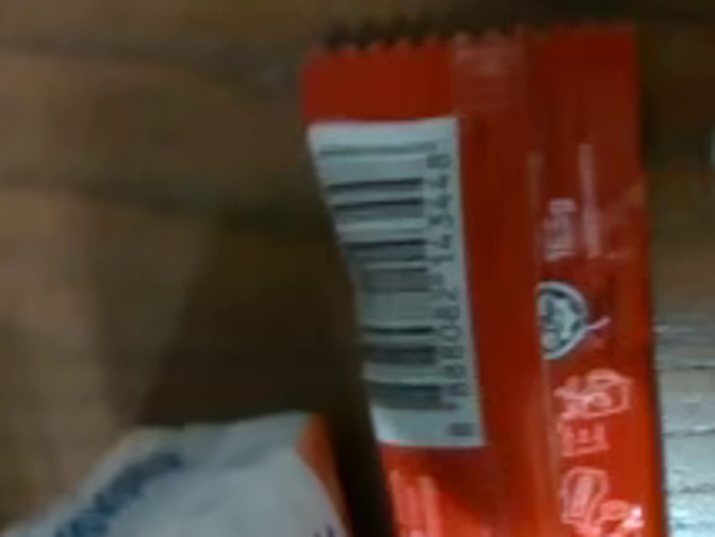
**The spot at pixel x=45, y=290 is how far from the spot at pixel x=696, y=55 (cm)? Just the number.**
7.6

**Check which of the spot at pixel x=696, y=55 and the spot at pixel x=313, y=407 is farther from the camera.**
spot at pixel x=313, y=407

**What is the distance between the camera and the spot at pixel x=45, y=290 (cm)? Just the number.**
13.3

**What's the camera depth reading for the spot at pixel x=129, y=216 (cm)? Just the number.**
12.8

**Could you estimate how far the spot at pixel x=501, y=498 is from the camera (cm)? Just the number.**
11.1

